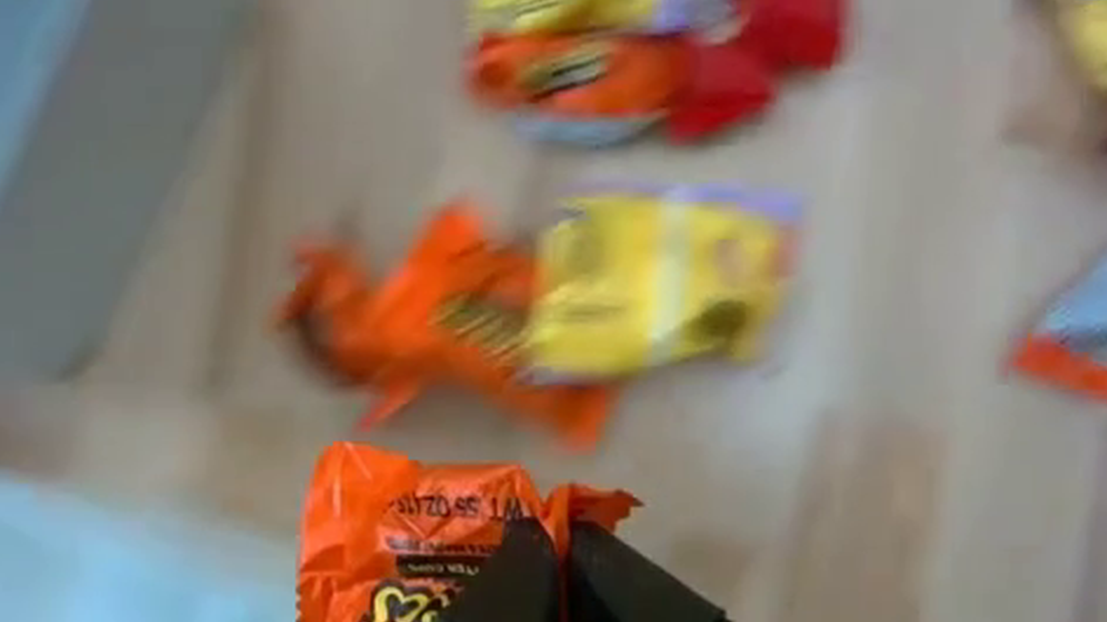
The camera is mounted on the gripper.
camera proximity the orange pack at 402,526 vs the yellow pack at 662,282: The orange pack.
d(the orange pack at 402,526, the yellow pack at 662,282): 158 mm.
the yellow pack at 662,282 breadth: 81 mm.
